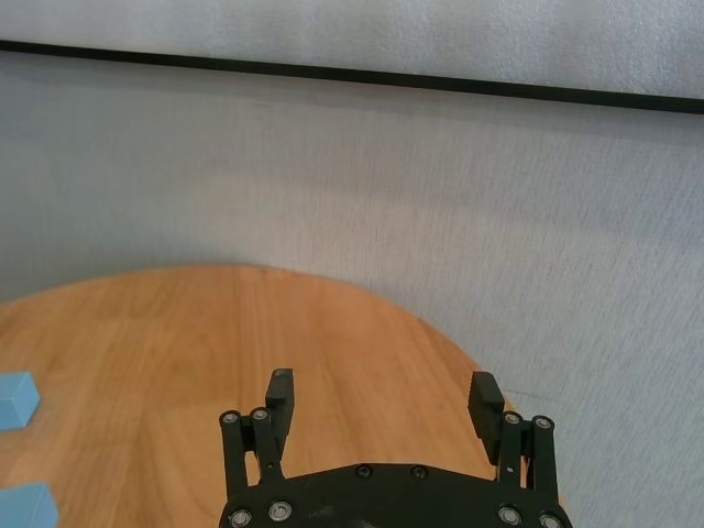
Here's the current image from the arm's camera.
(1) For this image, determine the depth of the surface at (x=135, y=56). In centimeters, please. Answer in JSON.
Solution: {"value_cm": 47.0}
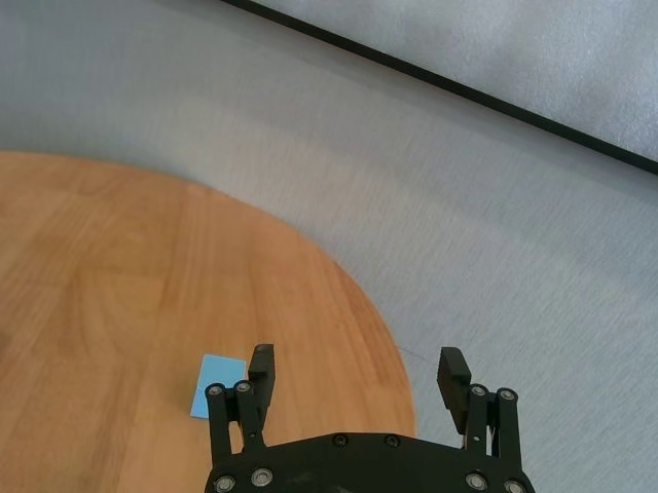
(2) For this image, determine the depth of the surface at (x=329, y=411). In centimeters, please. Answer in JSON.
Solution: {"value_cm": 32.0}
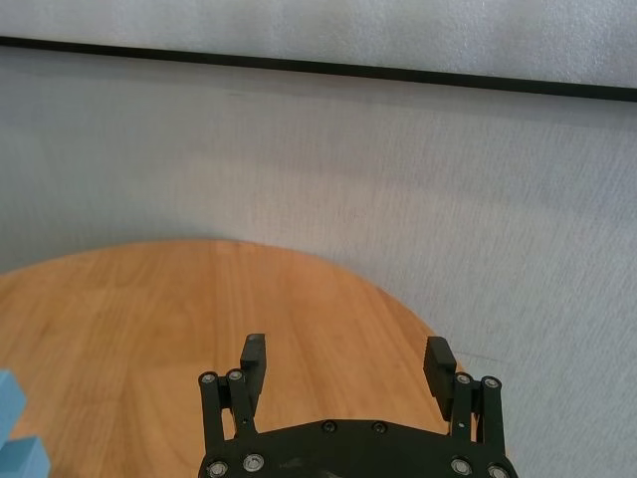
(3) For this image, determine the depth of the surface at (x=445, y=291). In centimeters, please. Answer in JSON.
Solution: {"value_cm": 52.2}
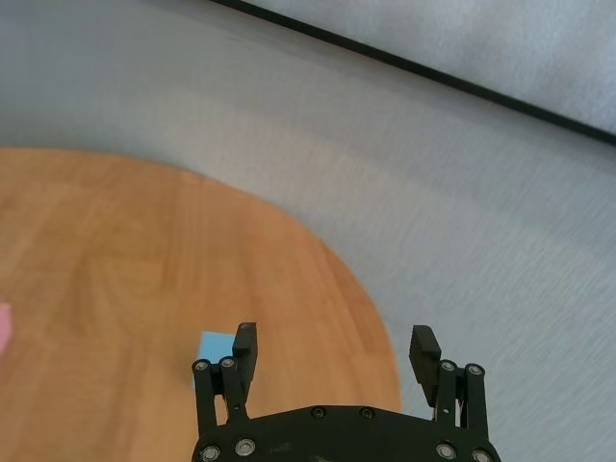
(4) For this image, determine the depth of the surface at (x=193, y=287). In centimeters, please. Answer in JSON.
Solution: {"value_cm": 37.7}
